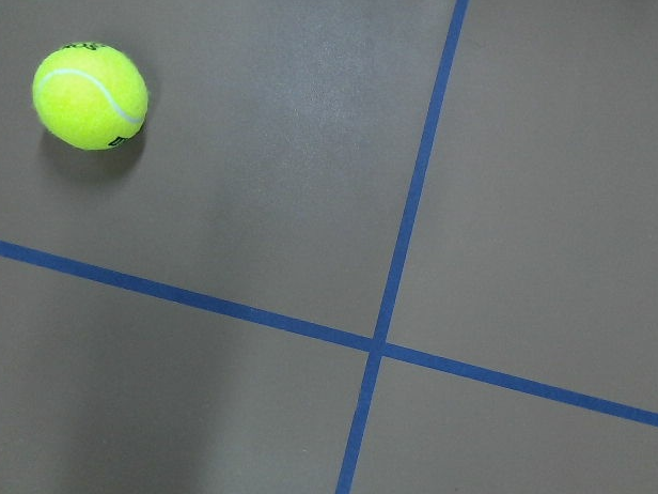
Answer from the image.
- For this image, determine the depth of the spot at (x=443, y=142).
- 15.4 inches
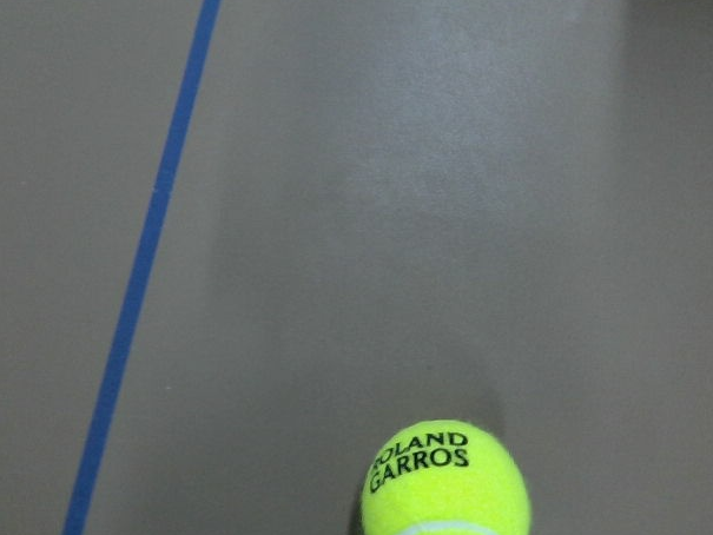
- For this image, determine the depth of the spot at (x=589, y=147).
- 11.4 inches
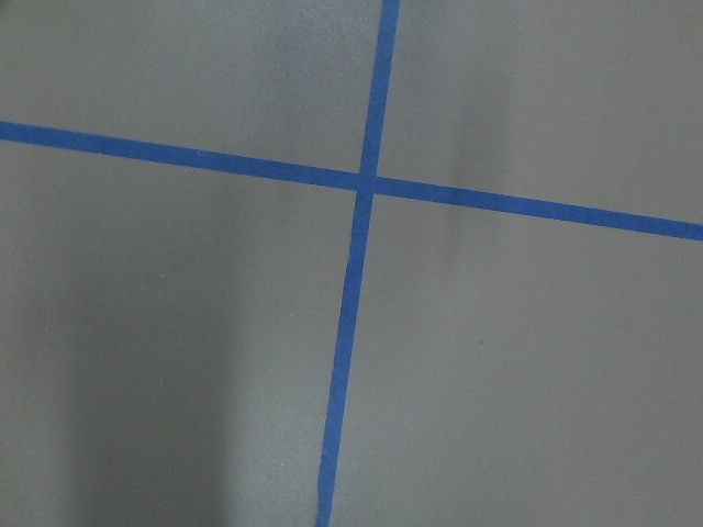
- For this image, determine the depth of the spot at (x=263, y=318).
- 11.5 inches
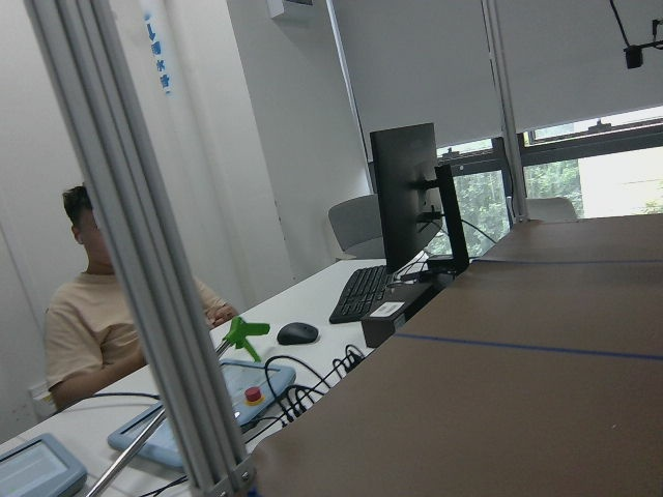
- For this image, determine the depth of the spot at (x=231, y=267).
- 102.9 inches
